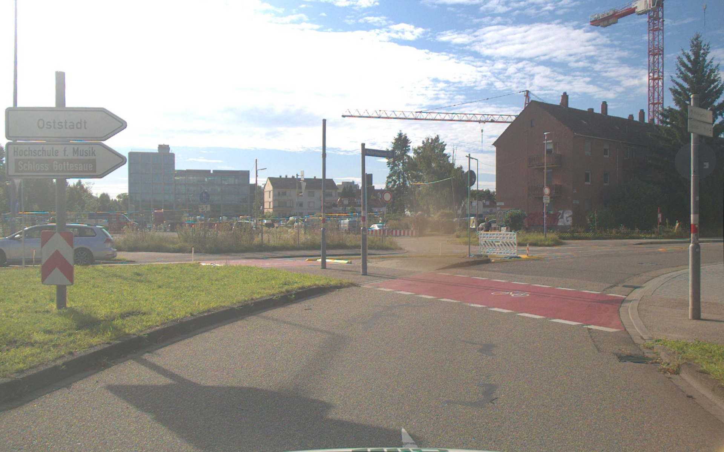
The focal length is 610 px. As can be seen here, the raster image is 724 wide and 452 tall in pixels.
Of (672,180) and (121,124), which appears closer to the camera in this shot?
(121,124)

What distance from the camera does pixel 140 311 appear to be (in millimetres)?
8947

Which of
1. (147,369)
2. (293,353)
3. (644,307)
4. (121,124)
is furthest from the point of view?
(644,307)

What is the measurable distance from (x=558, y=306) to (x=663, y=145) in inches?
2122

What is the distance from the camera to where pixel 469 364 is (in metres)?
6.72

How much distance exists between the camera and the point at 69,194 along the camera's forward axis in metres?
9.17

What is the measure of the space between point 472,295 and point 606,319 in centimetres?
311

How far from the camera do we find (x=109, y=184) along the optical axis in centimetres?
926

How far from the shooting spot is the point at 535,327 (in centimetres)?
909

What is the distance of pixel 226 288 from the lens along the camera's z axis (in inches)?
474

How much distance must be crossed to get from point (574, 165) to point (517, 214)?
738cm

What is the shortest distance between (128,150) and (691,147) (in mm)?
8936

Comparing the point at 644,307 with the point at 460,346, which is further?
the point at 644,307

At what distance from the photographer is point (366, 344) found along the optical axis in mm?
7637

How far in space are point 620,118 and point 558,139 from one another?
17.3 metres

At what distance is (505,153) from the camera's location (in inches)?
2549

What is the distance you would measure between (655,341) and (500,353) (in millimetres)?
2268

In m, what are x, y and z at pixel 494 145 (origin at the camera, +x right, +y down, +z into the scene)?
(13.65, -7.94, 65.94)

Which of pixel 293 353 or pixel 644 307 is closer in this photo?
pixel 293 353

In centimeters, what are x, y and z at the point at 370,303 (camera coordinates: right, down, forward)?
(5, 146, 1150)

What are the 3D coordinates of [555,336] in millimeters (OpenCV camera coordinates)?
(2579, 1505, 8380)

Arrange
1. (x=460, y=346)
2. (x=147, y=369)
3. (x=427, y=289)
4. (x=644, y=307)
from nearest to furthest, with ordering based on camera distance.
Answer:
(x=147, y=369)
(x=460, y=346)
(x=644, y=307)
(x=427, y=289)

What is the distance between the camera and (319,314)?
10024mm
